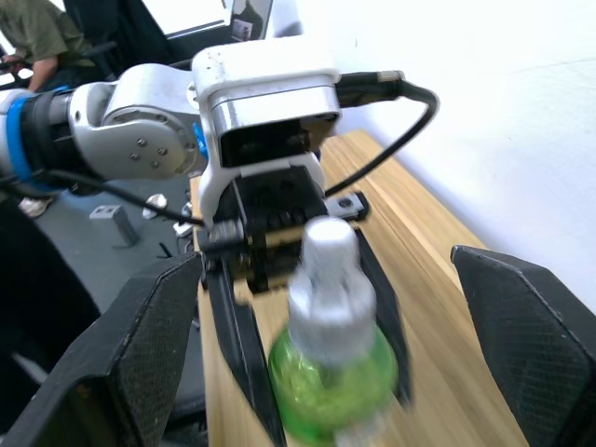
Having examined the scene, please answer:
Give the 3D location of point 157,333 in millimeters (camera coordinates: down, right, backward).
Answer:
(21, -28, -72)

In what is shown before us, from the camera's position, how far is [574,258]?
1.106 feet

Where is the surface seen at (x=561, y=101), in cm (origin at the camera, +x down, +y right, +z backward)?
(-10.5, 21.9, -29.8)

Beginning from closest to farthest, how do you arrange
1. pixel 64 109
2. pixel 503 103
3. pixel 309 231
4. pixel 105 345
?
1. pixel 105 345
2. pixel 309 231
3. pixel 64 109
4. pixel 503 103

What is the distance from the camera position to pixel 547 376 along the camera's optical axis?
6.4 cm

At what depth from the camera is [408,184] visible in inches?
19.93

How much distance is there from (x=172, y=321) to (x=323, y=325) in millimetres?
42

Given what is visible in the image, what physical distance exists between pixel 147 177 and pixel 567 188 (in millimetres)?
349

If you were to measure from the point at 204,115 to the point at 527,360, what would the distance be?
11.1 cm

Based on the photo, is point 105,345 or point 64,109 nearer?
point 105,345

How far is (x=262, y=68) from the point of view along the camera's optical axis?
0.111 meters

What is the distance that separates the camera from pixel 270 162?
0.489 ft

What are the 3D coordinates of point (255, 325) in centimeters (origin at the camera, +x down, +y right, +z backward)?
(3.7, -1.7, -13.7)

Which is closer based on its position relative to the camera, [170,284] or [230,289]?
[170,284]

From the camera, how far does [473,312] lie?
0.314 feet

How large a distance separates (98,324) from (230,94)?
0.075m

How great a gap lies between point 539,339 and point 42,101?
0.263 meters

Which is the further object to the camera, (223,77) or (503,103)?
(503,103)

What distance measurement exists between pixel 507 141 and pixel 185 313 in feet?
1.263

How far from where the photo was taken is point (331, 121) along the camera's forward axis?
0.410ft

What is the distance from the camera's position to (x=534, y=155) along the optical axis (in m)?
0.342

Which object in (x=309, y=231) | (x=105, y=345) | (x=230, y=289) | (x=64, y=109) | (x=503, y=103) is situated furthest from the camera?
(x=503, y=103)

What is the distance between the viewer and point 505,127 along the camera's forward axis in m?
0.363
